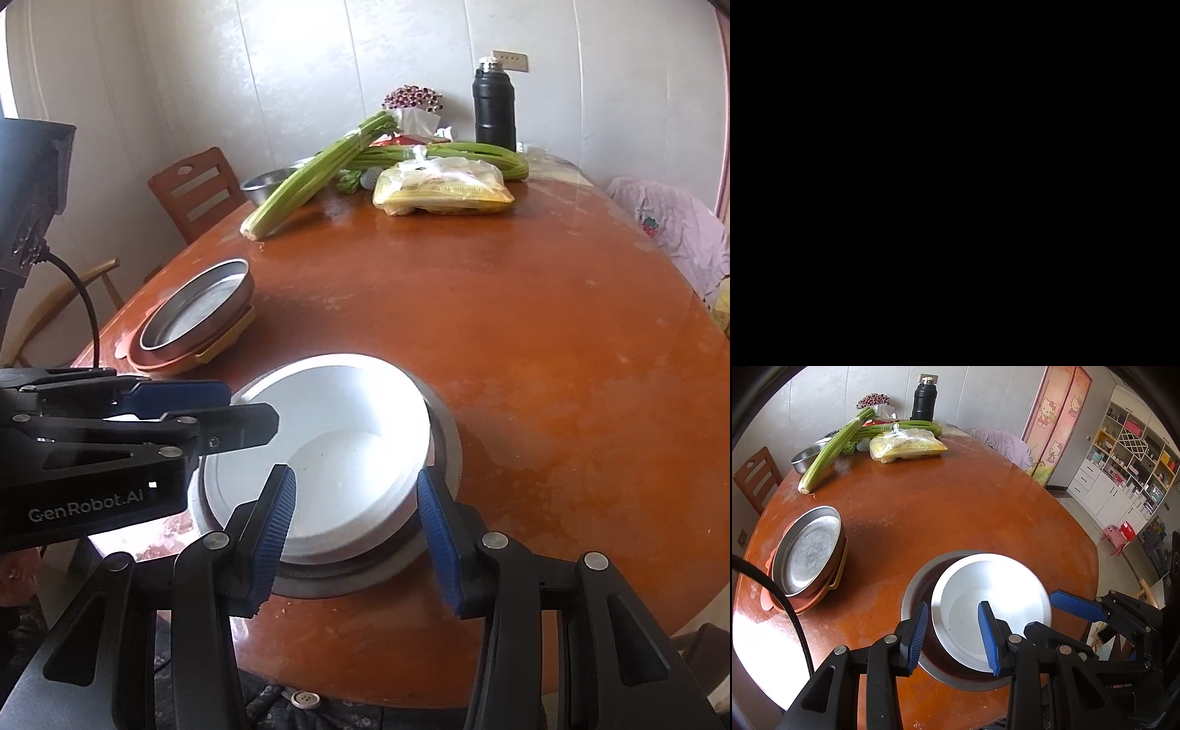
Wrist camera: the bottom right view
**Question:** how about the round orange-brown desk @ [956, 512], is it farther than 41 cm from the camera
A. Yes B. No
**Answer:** B.

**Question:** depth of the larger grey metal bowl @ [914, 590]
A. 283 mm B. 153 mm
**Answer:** B.

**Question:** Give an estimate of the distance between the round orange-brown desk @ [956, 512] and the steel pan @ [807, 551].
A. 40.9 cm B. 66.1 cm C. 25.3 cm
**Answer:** C.

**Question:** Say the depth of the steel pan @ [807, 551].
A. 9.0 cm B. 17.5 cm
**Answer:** B.

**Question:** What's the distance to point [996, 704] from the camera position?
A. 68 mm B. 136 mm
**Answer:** B.

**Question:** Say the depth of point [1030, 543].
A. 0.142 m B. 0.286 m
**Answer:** B.

